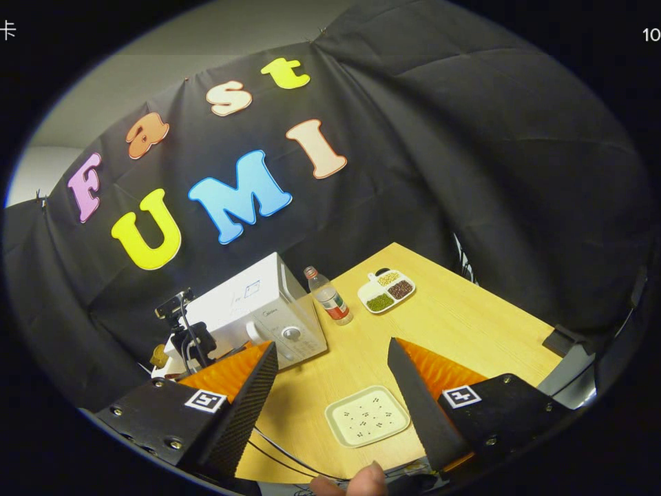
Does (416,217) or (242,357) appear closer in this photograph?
(242,357)

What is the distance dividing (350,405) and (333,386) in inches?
3.00

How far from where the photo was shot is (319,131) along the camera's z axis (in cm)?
78.5

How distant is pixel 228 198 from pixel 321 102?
0.611 meters

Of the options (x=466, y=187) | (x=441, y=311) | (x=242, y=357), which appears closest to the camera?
(x=242, y=357)

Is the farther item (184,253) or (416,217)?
(416,217)

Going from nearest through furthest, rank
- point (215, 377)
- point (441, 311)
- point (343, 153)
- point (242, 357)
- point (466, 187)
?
point (215, 377), point (242, 357), point (441, 311), point (466, 187), point (343, 153)

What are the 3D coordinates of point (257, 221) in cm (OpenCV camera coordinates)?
(-27.6, -11.5, 79.9)

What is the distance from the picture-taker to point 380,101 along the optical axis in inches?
28.64

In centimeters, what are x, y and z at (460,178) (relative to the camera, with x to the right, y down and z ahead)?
(47.0, -29.0, 65.9)

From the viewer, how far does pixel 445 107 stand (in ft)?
1.819

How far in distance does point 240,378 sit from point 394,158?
96.3 centimetres

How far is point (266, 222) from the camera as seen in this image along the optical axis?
0.810 metres

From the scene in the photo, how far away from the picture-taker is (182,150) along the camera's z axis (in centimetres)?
64.7

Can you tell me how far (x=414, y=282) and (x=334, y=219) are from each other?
423mm

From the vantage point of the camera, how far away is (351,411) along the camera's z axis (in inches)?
12.92

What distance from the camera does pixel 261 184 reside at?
77.5 cm

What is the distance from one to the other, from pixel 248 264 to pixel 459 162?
0.915 m

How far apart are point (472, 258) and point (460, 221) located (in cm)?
18.5

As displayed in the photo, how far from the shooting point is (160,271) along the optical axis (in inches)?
28.07

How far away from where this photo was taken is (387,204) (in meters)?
0.898

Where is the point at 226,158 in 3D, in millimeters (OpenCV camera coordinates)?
(-400, -395, 712)
